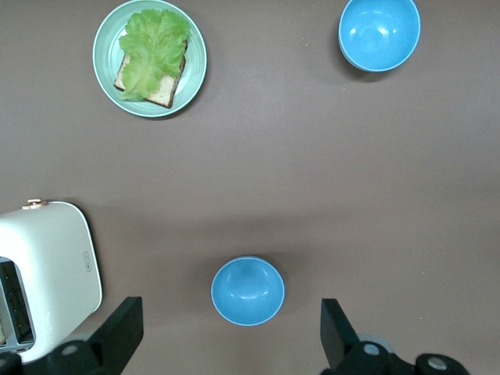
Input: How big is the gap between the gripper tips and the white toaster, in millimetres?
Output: About 419 mm
